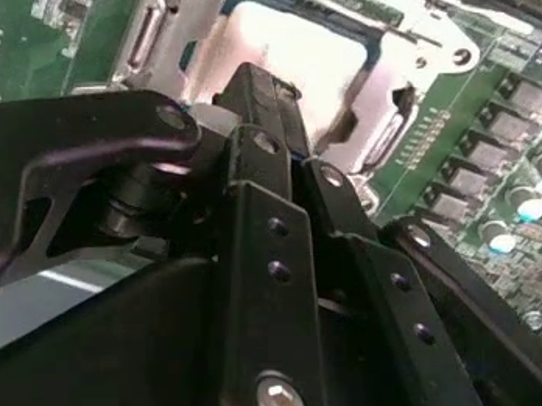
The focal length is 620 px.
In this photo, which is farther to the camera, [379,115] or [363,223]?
[379,115]

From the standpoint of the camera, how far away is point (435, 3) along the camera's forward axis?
16.6 centimetres

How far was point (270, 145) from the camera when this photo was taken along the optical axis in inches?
5.00

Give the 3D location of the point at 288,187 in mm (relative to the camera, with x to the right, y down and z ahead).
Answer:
(3, -3, 114)

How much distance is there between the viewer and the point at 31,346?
6.5cm

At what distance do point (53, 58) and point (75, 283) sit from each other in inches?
3.38

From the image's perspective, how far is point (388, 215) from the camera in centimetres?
21.0

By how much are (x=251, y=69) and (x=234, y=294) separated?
97mm

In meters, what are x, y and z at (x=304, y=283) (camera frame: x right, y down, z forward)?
(0.004, 0.011, 0.085)

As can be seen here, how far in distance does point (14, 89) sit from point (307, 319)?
13.6 centimetres

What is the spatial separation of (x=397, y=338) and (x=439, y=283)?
0.030 metres

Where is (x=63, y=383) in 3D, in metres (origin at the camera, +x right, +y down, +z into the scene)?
(-0.021, 0.018, 0.063)

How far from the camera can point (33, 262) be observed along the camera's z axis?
95mm

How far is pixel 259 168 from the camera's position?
11.3 centimetres

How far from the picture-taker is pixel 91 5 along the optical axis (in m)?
0.163

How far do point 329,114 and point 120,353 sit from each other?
4.77 inches

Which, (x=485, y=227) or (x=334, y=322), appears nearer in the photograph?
(x=334, y=322)

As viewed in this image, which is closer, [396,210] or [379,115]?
[379,115]

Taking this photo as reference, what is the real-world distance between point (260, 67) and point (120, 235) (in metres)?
0.076

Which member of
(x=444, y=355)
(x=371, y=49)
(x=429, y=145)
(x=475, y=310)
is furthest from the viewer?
(x=429, y=145)

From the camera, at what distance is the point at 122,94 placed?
0.106 metres

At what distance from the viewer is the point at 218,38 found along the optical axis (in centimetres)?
16.3

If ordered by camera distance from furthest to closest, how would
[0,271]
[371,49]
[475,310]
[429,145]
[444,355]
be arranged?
1. [429,145]
2. [371,49]
3. [475,310]
4. [444,355]
5. [0,271]
